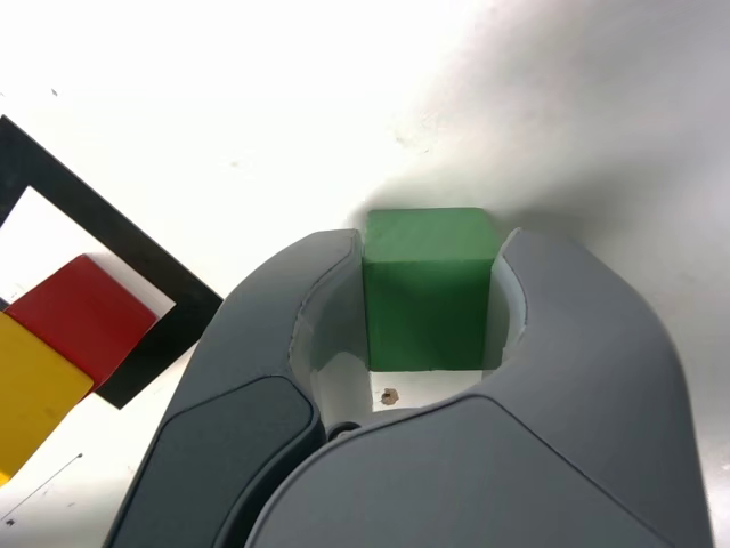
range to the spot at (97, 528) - 285 millimeters
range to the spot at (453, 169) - 150 millimeters
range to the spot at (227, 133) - 152 millimeters
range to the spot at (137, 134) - 155 millimeters
